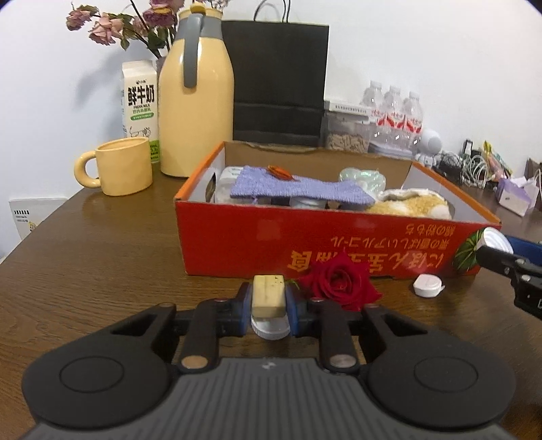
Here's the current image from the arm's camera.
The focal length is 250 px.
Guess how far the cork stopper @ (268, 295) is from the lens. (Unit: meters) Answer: 0.134 meters
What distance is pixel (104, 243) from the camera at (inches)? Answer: 9.3 inches
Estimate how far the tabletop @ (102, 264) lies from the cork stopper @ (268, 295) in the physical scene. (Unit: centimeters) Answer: 18.1 centimeters
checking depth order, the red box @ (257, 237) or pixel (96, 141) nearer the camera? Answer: the red box @ (257, 237)
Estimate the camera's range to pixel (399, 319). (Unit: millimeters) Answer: 80 millimeters
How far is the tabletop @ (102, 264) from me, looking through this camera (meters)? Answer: 0.208 meters
